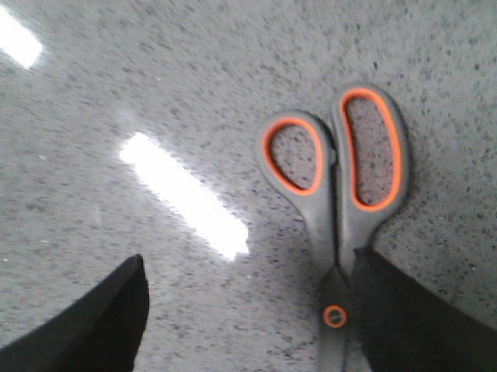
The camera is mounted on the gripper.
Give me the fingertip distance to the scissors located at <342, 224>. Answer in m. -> That's about 0.090 meters.
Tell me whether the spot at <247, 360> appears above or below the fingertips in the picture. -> The spot at <247, 360> appears below the fingertips in the picture.
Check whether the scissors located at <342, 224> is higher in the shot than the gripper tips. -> Yes.
